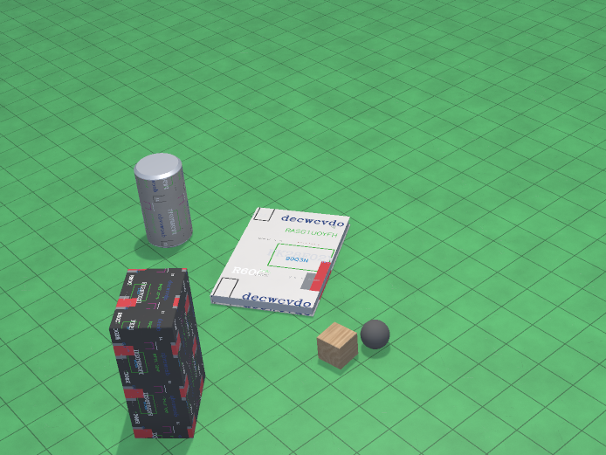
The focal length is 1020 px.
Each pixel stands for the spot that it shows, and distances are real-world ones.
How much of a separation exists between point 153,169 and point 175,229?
0.093 m

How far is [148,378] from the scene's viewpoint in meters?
1.094

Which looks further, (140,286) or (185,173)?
(185,173)

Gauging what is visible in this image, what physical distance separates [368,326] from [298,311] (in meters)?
0.116

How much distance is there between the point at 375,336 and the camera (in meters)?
1.220

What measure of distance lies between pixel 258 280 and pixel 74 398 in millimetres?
284

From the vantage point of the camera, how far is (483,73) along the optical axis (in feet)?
5.909

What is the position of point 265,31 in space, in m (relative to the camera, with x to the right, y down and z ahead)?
(-0.073, -0.388, 2.011)

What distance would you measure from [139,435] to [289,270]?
12.66 inches

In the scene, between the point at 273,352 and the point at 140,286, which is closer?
the point at 140,286

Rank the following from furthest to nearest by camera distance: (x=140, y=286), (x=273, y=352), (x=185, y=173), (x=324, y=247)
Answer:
(x=185, y=173)
(x=324, y=247)
(x=273, y=352)
(x=140, y=286)

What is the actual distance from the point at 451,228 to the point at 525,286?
157 mm

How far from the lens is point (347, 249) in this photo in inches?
55.54

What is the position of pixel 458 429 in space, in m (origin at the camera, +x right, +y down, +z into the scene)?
(0.173, 0.223, 1.128)

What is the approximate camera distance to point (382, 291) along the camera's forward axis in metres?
1.332

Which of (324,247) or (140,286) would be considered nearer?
(140,286)

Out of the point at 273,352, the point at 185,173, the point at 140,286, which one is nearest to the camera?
the point at 140,286

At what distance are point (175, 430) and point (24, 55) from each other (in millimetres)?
1105

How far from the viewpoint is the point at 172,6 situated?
2.143 metres

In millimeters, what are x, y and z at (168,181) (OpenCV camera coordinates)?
(-181, -63, 1379)

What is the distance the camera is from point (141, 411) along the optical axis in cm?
112.4

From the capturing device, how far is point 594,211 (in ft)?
4.729

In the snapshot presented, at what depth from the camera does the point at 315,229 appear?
1.430 metres
